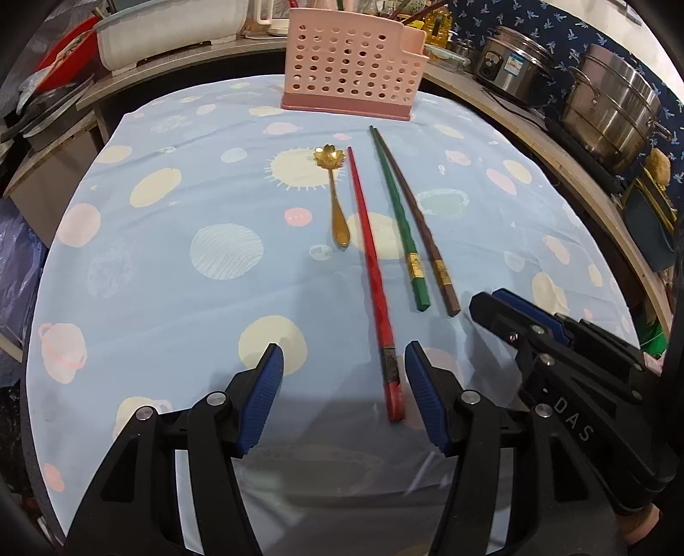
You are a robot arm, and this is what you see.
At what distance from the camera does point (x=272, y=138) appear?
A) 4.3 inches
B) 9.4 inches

B

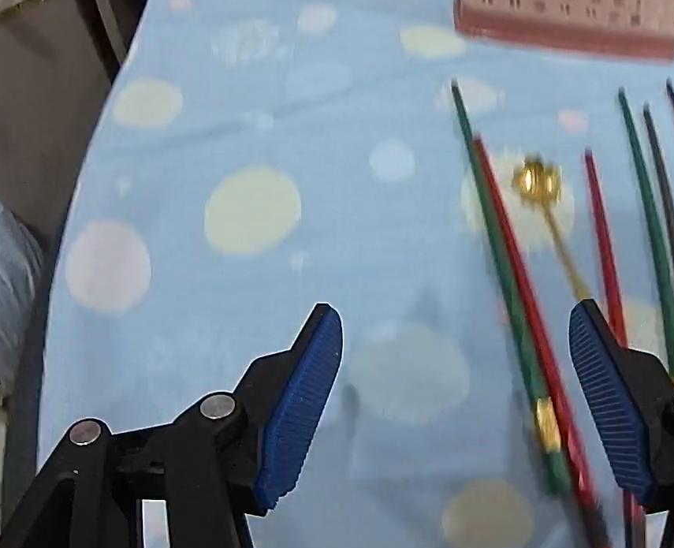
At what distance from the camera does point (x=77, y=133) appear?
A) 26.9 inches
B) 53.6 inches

A

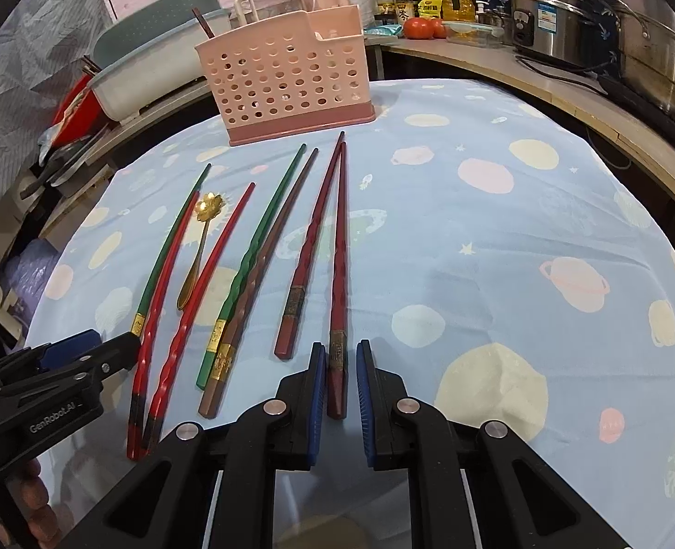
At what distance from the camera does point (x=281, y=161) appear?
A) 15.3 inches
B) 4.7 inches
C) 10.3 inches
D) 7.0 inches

C

